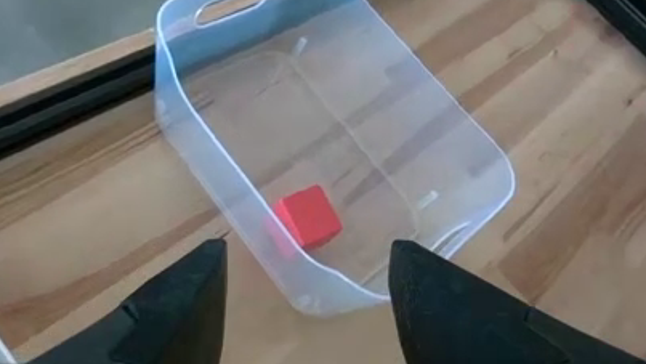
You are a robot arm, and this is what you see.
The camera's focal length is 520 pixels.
Operator: Which of point <558, 236> and point <87, 345> is at the greater distance from the camera?
Options: point <87, 345> | point <558, 236>
Robot: point <558, 236>
Operator: Length of the straight line joining point <323, 93> and point <87, 345>?
Options: 13.7 inches | 7.3 inches
Robot: 13.7 inches
Operator: Depth of point <611, 239> from the viewer?
Options: 7.0 inches | 17.7 inches | 11.1 inches | 4.4 inches
Robot: 17.7 inches
Operator: Camera-wise, point <122, 345> or point <323, 93>, which is closer?
Options: point <122, 345> | point <323, 93>
Robot: point <122, 345>
Operator: Give me the direct distance from point <558, 236> to point <122, 345>.
Options: 31.2 inches | 16.6 inches | 8.8 inches | 4.7 inches
Robot: 16.6 inches
